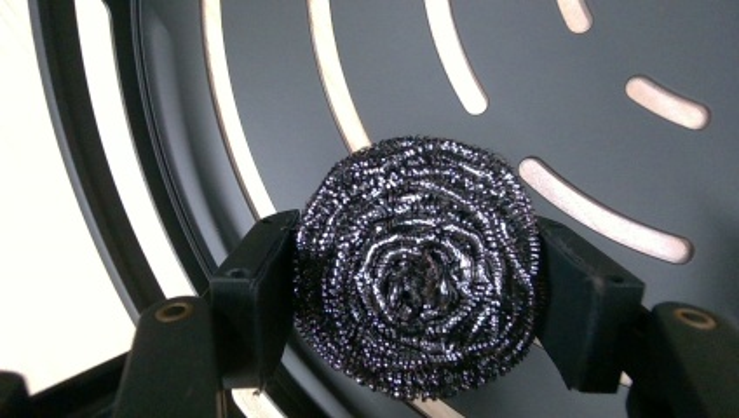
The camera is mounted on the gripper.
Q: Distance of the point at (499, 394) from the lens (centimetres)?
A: 12.4 cm
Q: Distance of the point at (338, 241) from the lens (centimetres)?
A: 6.9 cm
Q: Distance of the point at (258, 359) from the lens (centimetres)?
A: 6.6 cm
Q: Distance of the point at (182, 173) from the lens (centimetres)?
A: 13.9 cm
